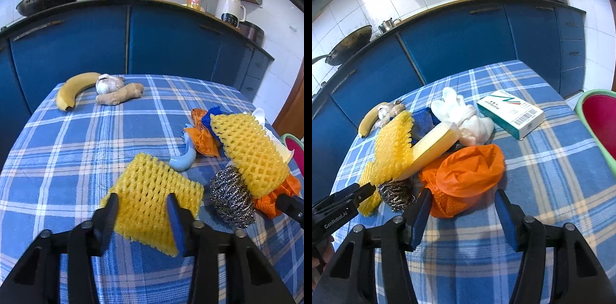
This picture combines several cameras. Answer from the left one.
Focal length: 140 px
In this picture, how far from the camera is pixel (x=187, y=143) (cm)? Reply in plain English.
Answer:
Seen from the camera, pixel (x=187, y=143) lies at a depth of 17.2 cm.
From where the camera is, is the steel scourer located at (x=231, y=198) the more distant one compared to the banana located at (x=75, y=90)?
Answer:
No.
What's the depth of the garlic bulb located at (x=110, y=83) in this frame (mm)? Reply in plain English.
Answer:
The garlic bulb located at (x=110, y=83) appears at a camera distance of 237 mm.
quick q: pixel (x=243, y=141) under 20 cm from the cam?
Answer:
Yes.
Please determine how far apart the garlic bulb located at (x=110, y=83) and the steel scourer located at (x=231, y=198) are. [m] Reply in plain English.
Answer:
From the garlic bulb located at (x=110, y=83) to the steel scourer located at (x=231, y=198) it is 0.257 m.
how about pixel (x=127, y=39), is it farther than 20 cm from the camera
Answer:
Yes.
